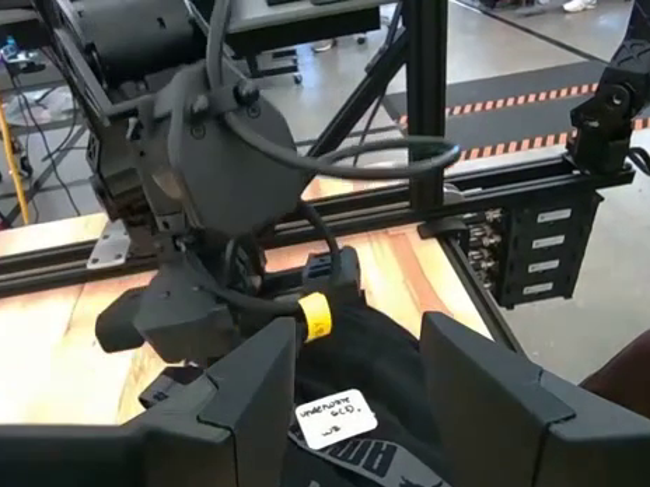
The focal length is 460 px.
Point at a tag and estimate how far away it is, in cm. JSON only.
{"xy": [334, 417], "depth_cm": 33.1}
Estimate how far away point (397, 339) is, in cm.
40.9
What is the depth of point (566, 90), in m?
2.62
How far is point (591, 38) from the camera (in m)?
3.19
